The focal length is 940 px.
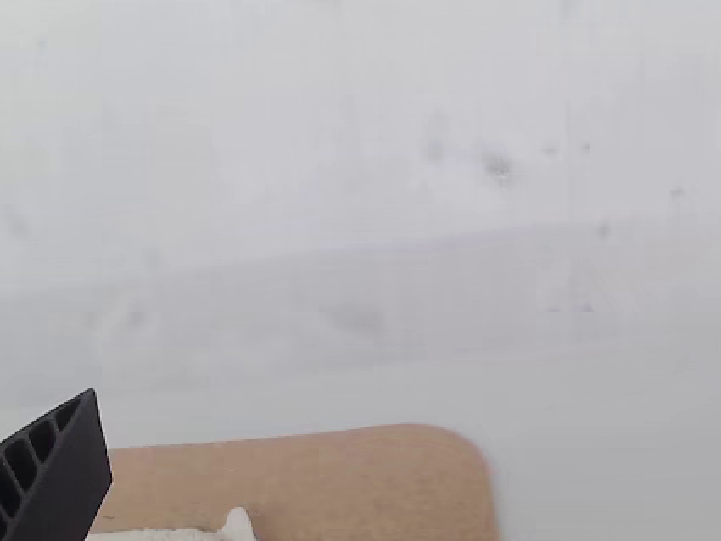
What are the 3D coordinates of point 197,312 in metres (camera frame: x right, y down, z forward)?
(-0.143, 0.036, 0.805)

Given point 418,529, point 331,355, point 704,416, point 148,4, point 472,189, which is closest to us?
point 418,529

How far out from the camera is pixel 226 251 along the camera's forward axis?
30.54 inches

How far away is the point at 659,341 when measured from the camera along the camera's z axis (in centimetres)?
49.2

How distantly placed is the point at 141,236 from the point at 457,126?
0.277m

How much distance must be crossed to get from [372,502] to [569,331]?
44.4cm

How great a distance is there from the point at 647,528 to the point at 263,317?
486 millimetres

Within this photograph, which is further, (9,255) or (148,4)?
(9,255)

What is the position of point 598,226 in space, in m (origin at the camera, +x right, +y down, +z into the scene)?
(0.198, -0.038, 0.765)

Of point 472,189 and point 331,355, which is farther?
point 331,355

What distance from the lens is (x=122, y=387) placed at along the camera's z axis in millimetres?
843

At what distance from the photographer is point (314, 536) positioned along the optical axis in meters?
0.393

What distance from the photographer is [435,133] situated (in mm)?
726

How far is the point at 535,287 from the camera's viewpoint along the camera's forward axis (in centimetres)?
79.2

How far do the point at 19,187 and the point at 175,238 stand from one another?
148mm

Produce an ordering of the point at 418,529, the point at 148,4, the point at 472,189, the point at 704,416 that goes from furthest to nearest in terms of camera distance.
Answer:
the point at 472,189 → the point at 148,4 → the point at 704,416 → the point at 418,529

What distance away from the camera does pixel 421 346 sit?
82.1cm

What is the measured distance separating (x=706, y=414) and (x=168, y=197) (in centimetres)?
47.7

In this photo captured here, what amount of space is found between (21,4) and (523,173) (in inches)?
17.11

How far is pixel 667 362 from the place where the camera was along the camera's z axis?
474 mm

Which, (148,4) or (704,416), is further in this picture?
(148,4)

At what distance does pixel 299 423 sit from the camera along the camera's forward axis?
0.476m

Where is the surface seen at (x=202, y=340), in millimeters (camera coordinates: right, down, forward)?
(-140, 61, 818)
